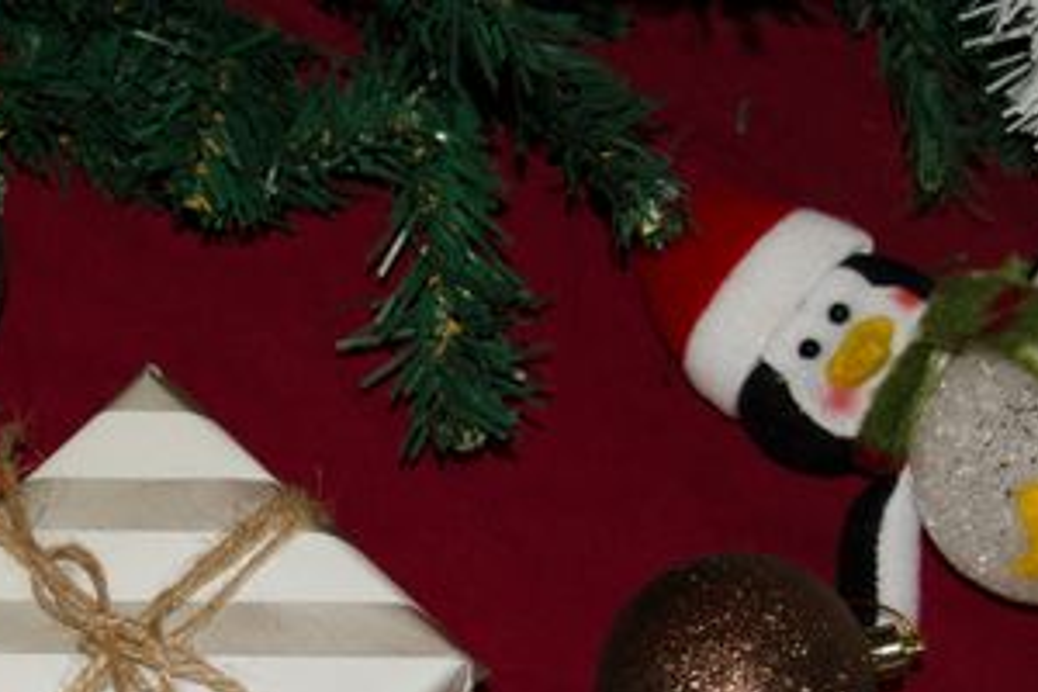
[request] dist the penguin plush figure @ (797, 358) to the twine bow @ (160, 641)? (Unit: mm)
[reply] Roughly 158 millimeters in a straight line.
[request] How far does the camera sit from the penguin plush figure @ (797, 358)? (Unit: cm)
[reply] I'd estimate 65.0 centimeters.
